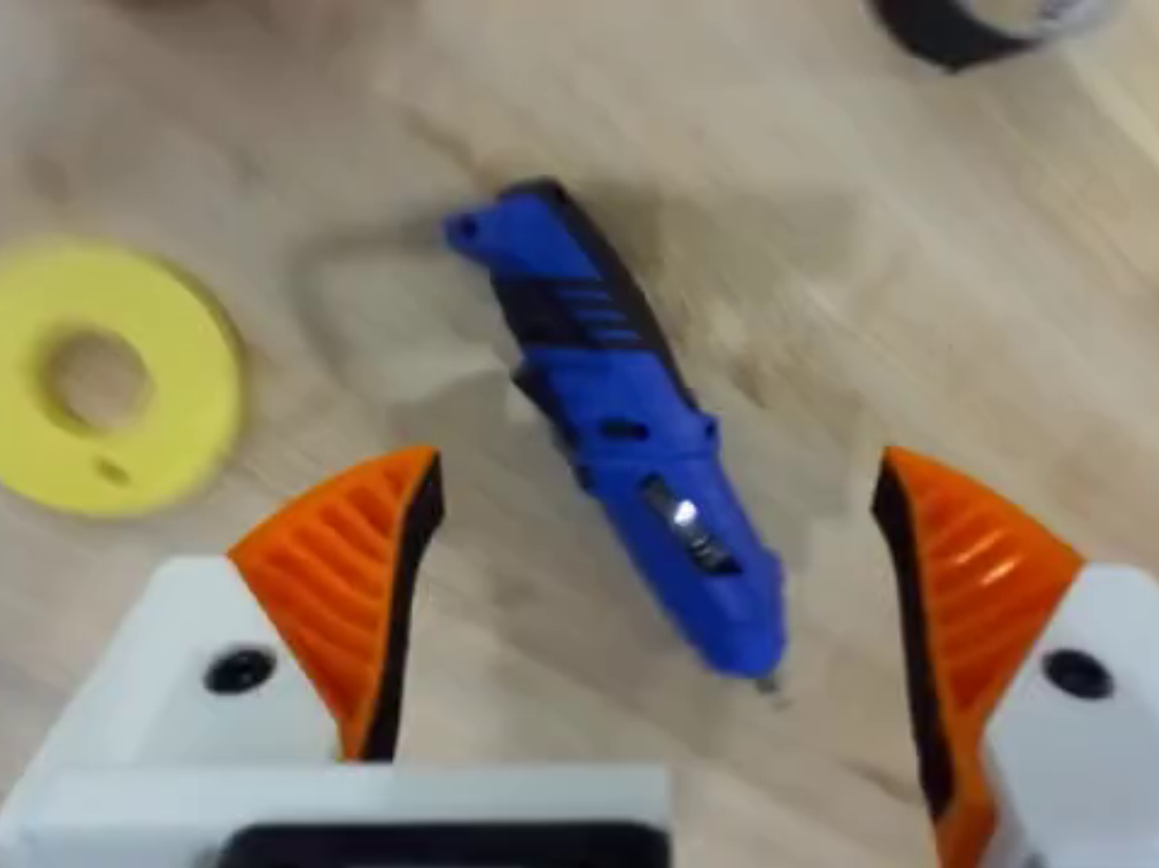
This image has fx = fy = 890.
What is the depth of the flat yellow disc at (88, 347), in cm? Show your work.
Physical size ~ 8.9 cm
Endpoints: (88, 243), (88, 512)
Size in the image = 512 - 243 = 269 px
Distance from the camera = focal length * physical size / size in the image = 890 * 8.9 / 269 = 29.4 cm
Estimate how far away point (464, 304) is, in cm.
32.3
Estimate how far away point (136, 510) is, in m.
0.315
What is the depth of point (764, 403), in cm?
35.8
